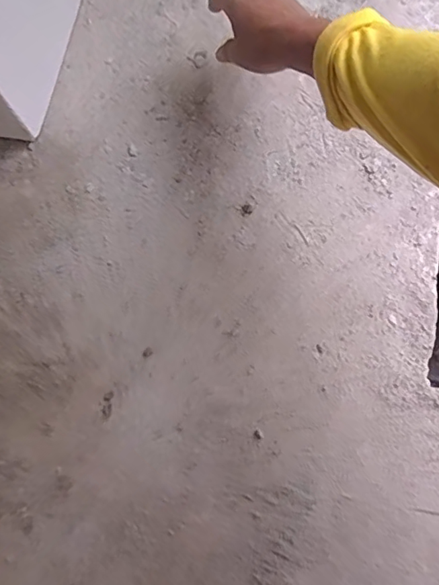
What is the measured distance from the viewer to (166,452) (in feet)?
1.792

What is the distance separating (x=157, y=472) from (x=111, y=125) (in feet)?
1.285

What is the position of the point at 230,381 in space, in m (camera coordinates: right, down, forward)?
(0.012, 0.092, 0.544)

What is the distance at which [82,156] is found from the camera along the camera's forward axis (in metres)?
0.600

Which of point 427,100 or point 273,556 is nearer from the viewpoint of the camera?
point 427,100

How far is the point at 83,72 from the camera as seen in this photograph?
622 mm

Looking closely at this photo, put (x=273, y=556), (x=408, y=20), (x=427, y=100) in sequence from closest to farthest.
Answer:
(x=427, y=100) < (x=273, y=556) < (x=408, y=20)

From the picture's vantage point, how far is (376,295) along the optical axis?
0.557m

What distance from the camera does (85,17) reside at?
0.640m

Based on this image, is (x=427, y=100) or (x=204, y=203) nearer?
(x=427, y=100)

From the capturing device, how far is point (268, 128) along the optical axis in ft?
1.983

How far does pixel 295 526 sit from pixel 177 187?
1.245 feet

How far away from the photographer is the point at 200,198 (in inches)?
23.14

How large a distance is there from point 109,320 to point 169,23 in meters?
0.383

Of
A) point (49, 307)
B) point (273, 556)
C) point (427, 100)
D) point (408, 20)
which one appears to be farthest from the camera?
point (408, 20)

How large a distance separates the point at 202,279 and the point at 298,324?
11.6 cm

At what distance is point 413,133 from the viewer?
31.4cm

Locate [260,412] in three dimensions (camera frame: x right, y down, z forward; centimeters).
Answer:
(4.3, 12.1, 53.6)

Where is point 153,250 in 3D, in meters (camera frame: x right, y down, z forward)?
(-0.073, -0.048, 0.576)

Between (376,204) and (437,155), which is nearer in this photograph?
(437,155)

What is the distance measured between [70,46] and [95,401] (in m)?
0.430

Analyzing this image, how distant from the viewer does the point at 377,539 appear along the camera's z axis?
0.512m

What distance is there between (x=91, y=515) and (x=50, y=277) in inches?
9.73
